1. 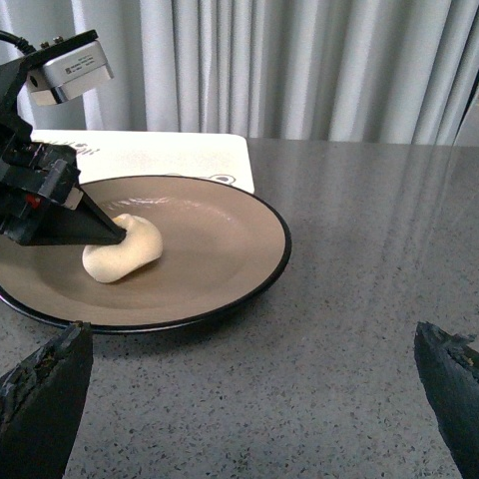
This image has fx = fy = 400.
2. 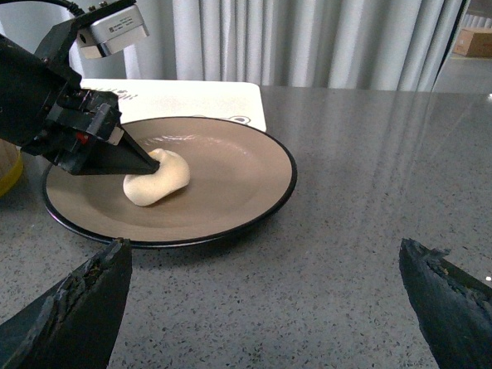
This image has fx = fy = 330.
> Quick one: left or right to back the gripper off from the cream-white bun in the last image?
Right.
